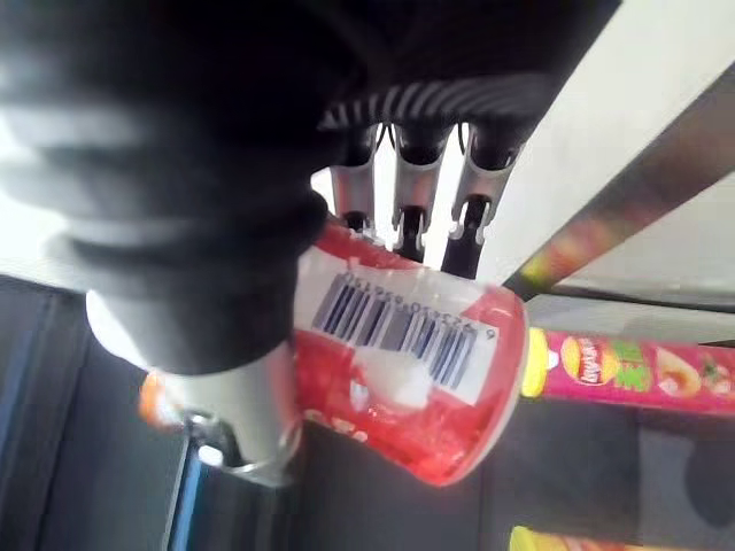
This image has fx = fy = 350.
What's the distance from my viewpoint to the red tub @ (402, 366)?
9.0 centimetres

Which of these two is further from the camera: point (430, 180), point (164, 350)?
Point (430, 180)

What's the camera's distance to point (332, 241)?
10.5 centimetres

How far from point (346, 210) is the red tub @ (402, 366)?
7.7 centimetres

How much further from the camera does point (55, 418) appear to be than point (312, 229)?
50.1 centimetres

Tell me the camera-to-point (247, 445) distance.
7.9 centimetres

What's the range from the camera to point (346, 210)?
14.3 centimetres

